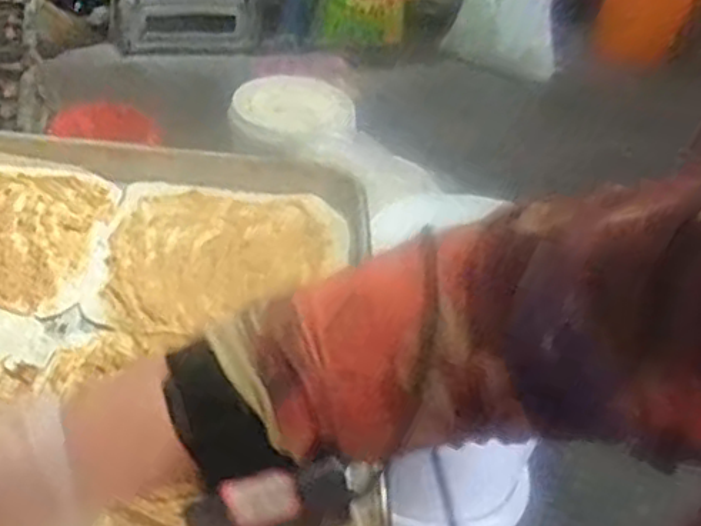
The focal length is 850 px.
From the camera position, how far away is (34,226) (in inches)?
24.84

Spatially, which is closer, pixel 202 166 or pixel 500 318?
pixel 500 318

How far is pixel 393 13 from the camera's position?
112.83 inches

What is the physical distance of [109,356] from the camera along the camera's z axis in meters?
0.539

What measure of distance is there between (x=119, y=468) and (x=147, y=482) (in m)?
0.013

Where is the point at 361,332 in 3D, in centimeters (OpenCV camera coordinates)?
(0.4, 2.9, 34.8)

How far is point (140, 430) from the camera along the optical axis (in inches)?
13.29

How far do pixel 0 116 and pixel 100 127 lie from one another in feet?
0.860

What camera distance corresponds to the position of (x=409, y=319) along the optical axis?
349mm

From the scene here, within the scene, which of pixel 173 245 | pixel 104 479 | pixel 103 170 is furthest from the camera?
pixel 103 170

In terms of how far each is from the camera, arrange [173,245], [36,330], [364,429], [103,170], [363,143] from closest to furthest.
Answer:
[364,429], [36,330], [173,245], [103,170], [363,143]

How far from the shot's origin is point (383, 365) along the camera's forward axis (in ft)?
1.133

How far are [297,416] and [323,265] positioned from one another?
0.321 m

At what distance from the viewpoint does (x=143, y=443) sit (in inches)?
13.25

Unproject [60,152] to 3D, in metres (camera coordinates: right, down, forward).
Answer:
(-0.246, -0.095, 0.705)

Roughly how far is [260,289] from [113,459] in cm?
29.6

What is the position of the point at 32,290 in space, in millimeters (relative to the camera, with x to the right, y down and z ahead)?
(-224, 18, 575)

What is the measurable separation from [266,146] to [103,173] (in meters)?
1.323

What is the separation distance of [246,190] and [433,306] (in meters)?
0.409

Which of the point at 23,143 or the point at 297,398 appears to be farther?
the point at 23,143

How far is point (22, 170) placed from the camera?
68.8 cm

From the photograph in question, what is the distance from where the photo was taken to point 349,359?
344 millimetres
